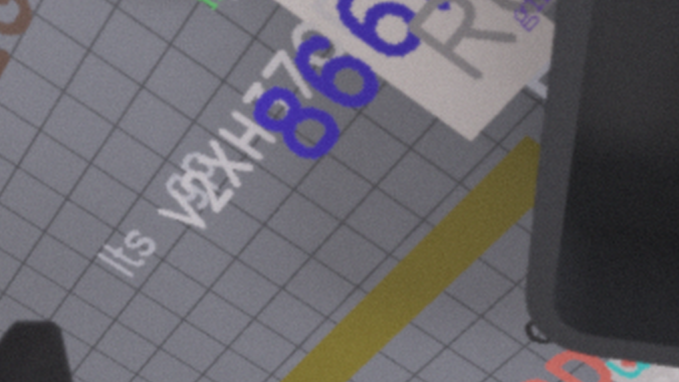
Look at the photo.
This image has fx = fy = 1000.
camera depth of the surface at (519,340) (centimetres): 25
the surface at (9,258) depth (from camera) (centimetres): 28
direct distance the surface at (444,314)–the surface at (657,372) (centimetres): 6
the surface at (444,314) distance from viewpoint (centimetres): 25
